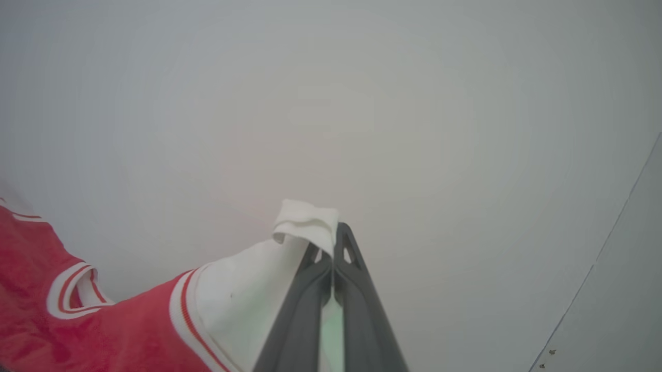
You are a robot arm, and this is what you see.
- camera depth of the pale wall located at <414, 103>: 33.0 centimeters
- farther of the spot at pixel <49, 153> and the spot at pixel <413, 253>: The spot at pixel <49, 153>
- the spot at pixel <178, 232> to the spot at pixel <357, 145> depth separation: 10.2 centimeters
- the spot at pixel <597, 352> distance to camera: 37.0 centimeters
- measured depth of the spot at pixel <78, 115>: 43.0 centimeters
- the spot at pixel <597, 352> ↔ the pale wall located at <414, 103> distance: 47.5 centimeters
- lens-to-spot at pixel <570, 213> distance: 32.9 centimeters
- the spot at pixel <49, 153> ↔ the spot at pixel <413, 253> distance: 68.7 centimeters
